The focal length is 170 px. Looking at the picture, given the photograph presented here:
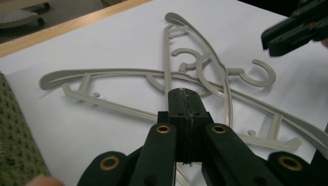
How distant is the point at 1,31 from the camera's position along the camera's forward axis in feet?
4.726

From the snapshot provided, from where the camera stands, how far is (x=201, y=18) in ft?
1.450

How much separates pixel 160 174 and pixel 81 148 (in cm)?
20.3

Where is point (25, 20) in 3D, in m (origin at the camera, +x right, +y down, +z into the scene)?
(-1.169, -0.610, 1.406)

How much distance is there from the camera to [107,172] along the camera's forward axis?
0.174 ft

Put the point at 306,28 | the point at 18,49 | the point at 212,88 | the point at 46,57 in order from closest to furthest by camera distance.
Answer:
the point at 306,28 → the point at 212,88 → the point at 46,57 → the point at 18,49

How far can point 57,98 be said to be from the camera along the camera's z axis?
0.268 m

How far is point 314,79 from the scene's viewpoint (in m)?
0.299

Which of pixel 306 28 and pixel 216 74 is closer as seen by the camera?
pixel 306 28

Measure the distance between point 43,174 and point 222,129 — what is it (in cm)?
19.6

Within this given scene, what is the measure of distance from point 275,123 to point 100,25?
0.418 meters

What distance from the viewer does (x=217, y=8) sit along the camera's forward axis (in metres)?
0.479

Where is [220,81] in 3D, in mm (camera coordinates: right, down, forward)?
(98, -20, 295)

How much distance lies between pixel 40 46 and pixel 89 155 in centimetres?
28.6

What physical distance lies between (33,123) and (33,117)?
1.2 centimetres

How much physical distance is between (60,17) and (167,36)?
1717mm

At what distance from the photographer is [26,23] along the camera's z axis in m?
1.420

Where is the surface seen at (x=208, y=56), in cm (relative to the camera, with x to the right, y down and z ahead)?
(8.8, -7.3, 33.4)

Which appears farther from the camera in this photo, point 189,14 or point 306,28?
point 189,14

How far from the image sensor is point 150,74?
29.2cm

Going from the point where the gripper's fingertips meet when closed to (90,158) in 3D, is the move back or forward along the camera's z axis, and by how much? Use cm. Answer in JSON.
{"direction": "forward", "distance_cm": 9.5}

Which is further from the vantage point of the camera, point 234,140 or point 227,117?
point 227,117

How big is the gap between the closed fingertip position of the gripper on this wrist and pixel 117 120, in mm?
154

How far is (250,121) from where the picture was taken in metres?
0.244

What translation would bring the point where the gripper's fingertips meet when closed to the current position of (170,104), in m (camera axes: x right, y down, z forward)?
(-0.006, -0.001, -0.021)

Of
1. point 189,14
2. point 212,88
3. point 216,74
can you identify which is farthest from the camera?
point 189,14

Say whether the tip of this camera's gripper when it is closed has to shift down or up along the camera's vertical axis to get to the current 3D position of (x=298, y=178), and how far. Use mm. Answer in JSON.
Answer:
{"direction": "down", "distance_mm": 18}
